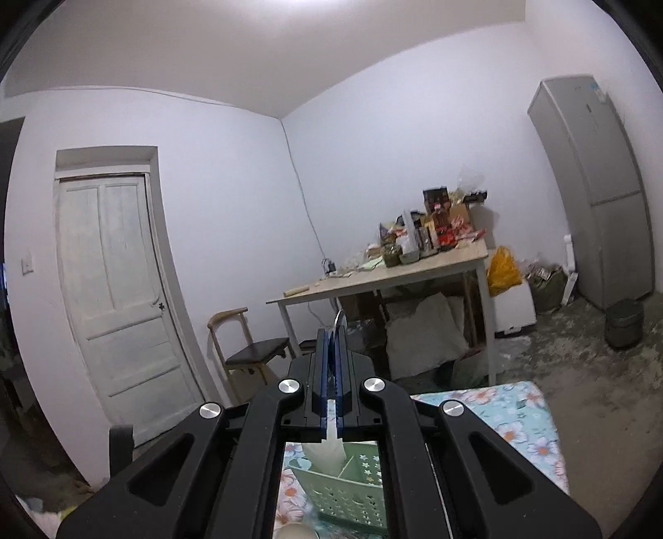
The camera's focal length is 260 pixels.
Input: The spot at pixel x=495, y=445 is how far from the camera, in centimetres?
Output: 4.6 centimetres
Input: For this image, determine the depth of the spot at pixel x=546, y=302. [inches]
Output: 53.6 inches
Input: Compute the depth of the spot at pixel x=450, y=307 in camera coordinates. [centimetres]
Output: 147.4 centimetres
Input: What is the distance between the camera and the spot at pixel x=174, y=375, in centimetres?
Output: 152.2 centimetres
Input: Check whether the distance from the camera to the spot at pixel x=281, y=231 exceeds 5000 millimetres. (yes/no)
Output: no
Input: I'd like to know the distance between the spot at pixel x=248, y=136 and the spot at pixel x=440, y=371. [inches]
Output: 105.3 inches
